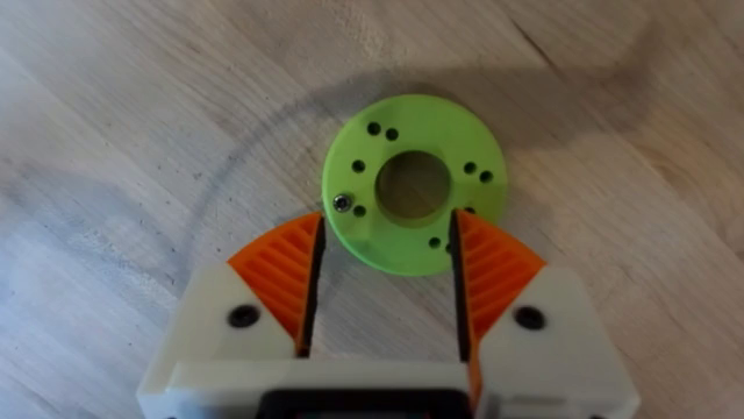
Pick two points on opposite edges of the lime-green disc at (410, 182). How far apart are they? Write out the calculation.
Physical span: about 8.6 cm
Edge pixels: (348, 247), (475, 116)
Span in the image = sqrt((475 - 348)^2 + (247 - 116)^2) = 182 px
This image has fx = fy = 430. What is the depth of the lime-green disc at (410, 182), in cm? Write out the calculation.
Distance from the camera = focal length * physical span / span in the image = 430 * 8.6 / 182 = 20.3 cm
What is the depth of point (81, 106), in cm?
21.8
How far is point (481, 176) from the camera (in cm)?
20.4
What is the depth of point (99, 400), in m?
0.257
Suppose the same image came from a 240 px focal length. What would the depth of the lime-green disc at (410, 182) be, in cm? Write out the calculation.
Distance from the camera = focal length * physical span / span in the image = 240 * 8.6 / 182 = 11.3 cm
